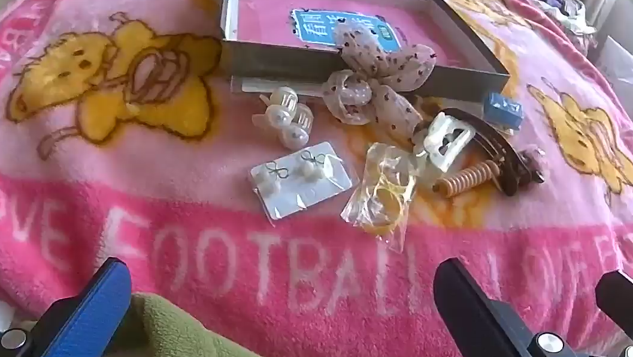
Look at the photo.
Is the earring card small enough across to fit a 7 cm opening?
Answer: Yes.
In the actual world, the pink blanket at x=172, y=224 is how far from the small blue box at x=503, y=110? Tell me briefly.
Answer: ~31.9 cm
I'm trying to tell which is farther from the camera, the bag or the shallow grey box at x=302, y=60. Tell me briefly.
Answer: That's the shallow grey box.
